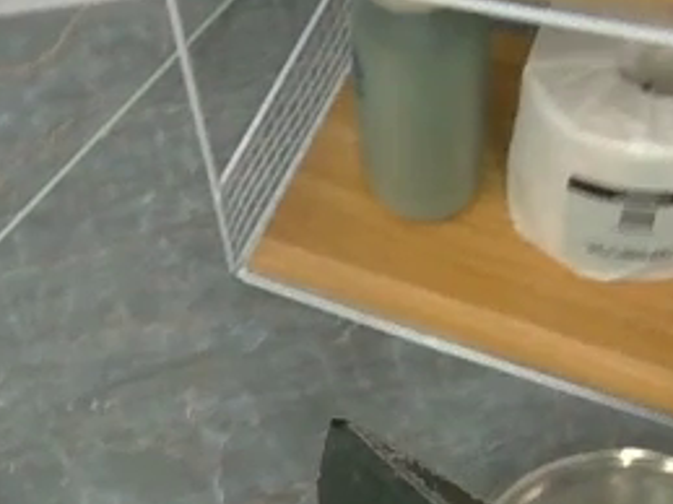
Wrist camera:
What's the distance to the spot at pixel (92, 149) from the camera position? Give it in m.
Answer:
~0.677 meters
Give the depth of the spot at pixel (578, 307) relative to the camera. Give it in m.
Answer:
~0.586 meters
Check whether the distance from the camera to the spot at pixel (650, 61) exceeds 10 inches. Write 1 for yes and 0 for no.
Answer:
1
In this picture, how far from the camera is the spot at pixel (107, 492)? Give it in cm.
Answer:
~56.1 centimeters
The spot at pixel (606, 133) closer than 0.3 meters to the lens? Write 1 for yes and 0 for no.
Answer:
0
